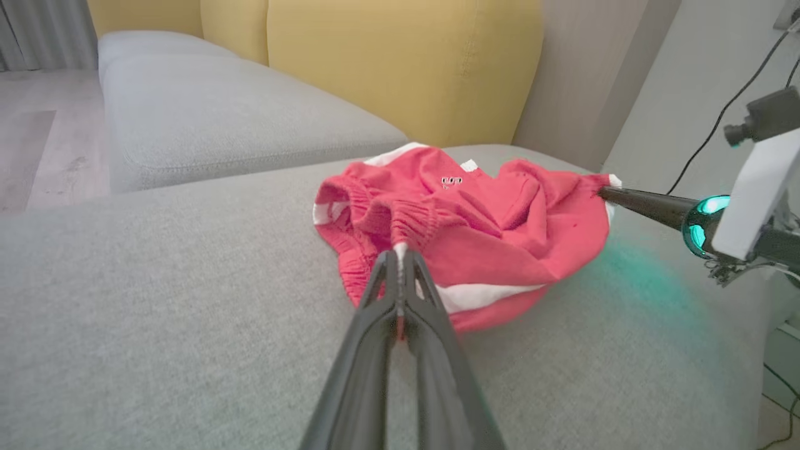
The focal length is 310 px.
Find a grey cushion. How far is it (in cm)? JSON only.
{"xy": [176, 307], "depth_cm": 17.5}
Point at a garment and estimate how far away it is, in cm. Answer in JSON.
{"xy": [542, 204], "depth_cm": 26.1}
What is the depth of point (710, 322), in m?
0.260
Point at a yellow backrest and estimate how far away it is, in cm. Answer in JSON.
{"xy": [429, 60], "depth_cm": 68.4}
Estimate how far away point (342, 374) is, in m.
0.061
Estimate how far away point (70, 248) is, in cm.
20.5
